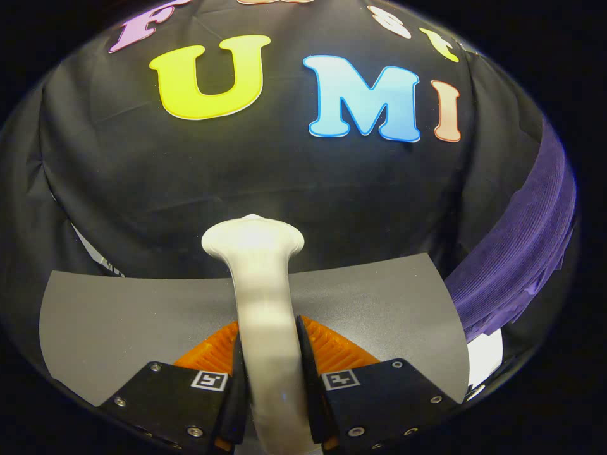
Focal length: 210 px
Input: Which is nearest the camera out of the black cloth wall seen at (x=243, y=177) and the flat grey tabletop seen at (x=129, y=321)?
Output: flat grey tabletop
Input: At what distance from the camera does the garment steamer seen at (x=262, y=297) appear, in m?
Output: 0.122
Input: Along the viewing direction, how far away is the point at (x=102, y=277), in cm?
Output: 15.6
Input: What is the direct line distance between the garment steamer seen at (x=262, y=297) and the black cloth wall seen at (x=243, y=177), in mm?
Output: 506
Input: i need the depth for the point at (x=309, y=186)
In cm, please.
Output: 61.5
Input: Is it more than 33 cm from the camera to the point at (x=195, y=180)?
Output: Yes
